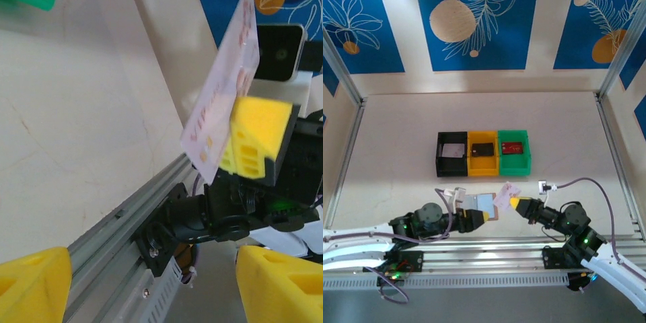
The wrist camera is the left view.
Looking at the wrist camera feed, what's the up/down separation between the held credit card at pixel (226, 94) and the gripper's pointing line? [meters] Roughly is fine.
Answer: 0.05 meters up
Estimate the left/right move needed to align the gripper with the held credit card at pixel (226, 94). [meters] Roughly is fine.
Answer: 0.04 meters to the right
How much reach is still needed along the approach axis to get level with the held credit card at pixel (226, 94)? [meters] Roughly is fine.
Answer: 0.06 meters
